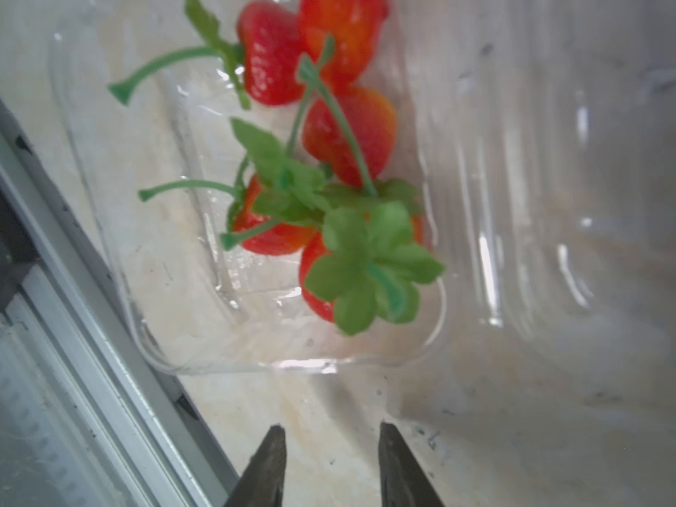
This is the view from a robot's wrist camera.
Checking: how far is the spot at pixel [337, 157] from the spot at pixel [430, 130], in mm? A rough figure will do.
27 mm
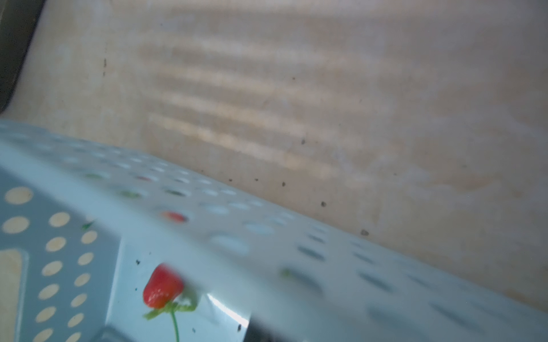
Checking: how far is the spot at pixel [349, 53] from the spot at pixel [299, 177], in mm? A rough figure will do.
59 mm
